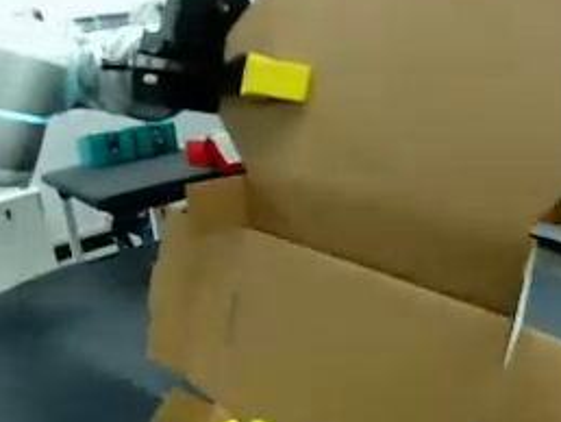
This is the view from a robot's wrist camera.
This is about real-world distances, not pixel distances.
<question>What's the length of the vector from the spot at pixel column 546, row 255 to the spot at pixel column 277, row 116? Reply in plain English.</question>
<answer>About 268.7 cm apart.</answer>
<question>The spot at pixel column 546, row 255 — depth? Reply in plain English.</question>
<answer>About 241.0 cm.</answer>
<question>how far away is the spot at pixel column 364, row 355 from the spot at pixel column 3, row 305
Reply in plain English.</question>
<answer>My estimate is 59.4 cm.</answer>
